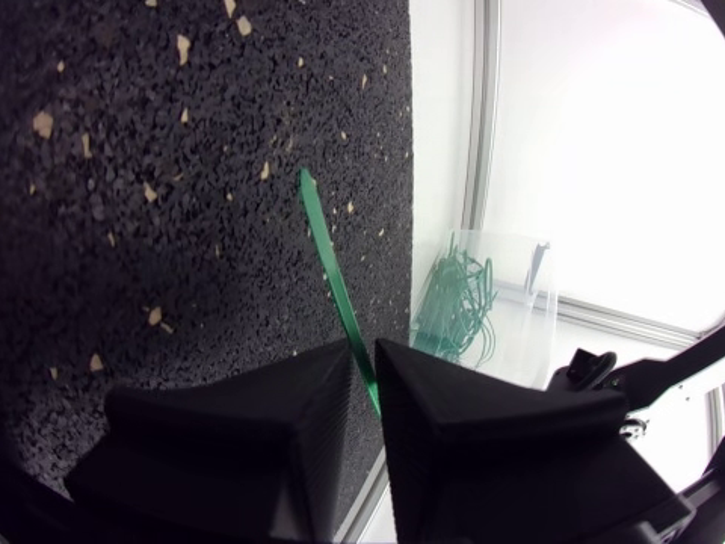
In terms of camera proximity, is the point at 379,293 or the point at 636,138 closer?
the point at 379,293

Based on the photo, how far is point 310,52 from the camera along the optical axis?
0.345 ft

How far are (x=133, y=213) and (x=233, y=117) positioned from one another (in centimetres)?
4.0

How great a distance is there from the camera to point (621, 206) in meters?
0.52

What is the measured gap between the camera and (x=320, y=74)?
11.6 centimetres

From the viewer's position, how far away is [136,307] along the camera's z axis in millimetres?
74

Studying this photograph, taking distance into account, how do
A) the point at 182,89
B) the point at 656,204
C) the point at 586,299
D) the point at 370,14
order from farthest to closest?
1. the point at 586,299
2. the point at 656,204
3. the point at 370,14
4. the point at 182,89

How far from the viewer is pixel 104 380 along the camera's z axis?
0.07m

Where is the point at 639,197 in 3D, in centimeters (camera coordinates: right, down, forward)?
(52.8, -13.5, 48.5)

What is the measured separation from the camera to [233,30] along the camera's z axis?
7.3 cm

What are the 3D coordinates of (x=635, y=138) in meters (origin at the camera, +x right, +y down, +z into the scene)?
(0.476, -0.227, 0.424)

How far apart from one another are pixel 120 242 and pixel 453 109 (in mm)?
411

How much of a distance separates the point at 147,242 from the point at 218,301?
0.113 feet

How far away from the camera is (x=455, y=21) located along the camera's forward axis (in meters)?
0.30

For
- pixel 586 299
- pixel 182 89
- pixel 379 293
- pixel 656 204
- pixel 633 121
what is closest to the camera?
pixel 182 89

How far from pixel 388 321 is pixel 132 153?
250mm

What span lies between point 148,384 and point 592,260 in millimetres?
780

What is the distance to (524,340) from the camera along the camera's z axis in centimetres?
35.3

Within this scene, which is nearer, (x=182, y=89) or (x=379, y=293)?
(x=182, y=89)

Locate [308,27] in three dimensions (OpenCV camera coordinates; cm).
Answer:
(-2.0, -8.7, 9.9)

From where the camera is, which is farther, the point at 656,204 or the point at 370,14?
the point at 656,204

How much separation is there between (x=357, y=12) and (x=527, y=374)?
1.149ft

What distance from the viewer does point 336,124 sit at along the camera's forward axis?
13.7cm
